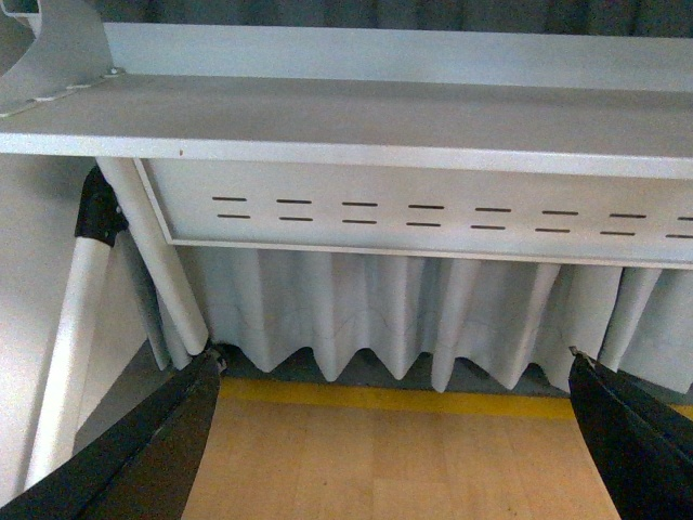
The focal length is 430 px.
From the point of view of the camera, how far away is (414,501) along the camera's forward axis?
64.9 centimetres

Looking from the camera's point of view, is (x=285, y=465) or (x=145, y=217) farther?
(x=285, y=465)

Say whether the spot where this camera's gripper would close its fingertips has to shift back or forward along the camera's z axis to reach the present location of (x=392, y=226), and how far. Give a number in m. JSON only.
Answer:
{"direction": "forward", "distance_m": 0.484}

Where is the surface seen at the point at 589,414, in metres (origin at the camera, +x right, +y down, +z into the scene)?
(0.051, 0.031, 0.090)

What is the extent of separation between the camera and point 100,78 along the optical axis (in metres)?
0.514

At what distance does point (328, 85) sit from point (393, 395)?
21.58 inches

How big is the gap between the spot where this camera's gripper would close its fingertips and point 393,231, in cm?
49.6

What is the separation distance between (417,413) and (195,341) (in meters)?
0.405

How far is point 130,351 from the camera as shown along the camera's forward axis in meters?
0.698

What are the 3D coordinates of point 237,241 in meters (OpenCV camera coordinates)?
(-0.149, -0.035, 0.596)

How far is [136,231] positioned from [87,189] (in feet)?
0.245

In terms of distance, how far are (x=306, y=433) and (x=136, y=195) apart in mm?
468

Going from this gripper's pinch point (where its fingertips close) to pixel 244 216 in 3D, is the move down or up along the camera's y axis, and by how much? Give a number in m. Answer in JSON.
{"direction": "up", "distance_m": 0.088}

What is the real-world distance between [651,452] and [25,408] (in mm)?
610

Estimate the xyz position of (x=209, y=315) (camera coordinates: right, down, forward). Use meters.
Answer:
(-0.251, 0.091, 0.794)

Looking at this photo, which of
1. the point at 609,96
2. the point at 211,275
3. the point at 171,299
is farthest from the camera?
the point at 211,275

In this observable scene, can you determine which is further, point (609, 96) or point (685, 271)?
point (685, 271)

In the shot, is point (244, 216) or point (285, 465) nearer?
point (244, 216)

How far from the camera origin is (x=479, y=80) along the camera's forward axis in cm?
53.8

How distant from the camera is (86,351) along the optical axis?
505mm

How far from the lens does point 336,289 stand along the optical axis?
0.725m

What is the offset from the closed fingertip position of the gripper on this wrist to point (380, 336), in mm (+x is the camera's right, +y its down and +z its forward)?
(54, 107, 693)

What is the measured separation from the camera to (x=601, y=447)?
0.086 meters

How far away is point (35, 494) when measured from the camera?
61 mm

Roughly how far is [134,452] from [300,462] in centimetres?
69.3

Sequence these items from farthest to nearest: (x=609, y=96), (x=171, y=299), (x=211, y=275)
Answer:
1. (x=211, y=275)
2. (x=171, y=299)
3. (x=609, y=96)

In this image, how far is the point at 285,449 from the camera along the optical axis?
71.5 cm
